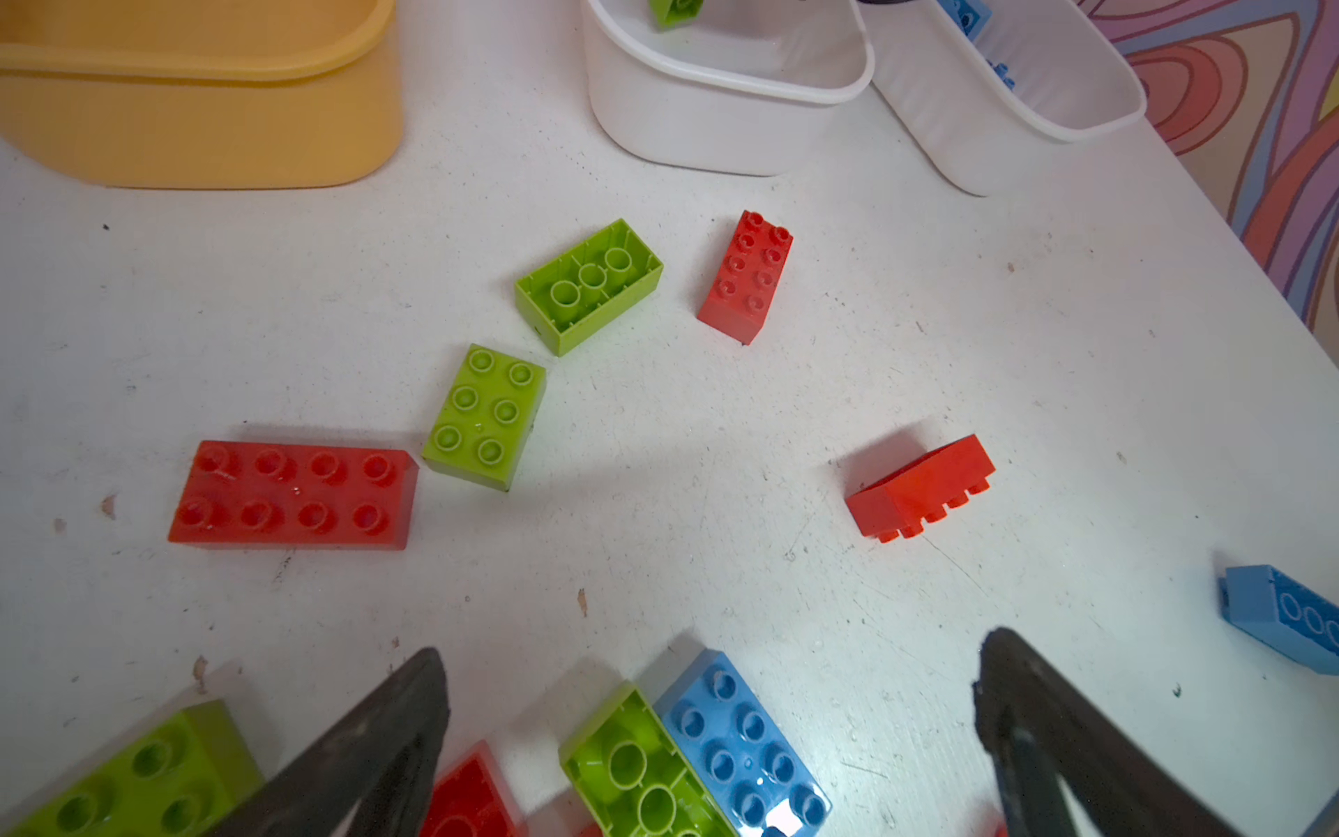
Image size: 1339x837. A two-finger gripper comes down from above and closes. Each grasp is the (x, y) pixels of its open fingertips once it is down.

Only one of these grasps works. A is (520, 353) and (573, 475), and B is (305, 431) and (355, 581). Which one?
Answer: B

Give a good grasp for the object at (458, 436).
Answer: [[394, 413], [405, 596]]

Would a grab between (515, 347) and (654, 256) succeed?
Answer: Yes

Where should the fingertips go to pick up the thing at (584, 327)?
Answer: [[502, 322], [672, 297]]

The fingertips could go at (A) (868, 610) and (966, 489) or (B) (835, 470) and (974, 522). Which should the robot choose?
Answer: B

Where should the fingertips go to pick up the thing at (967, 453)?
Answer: [[885, 450], [935, 541]]

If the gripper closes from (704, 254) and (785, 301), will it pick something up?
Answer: Yes

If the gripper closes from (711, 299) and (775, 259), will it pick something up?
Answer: No

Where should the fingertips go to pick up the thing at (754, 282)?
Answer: [[700, 258], [785, 306]]

